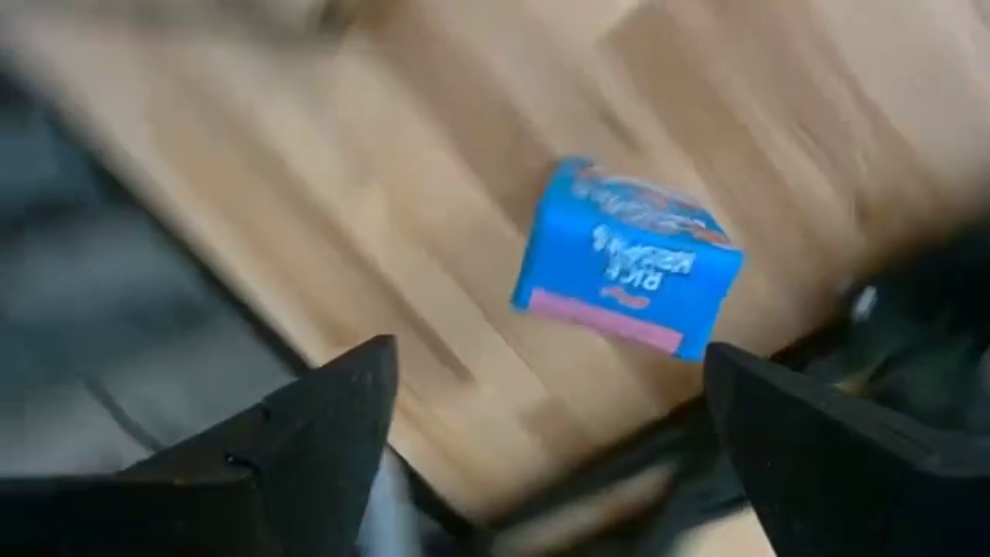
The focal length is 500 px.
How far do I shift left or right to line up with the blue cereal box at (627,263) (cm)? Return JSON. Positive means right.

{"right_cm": 3.1}

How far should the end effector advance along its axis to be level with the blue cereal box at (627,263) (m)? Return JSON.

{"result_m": 0.066}

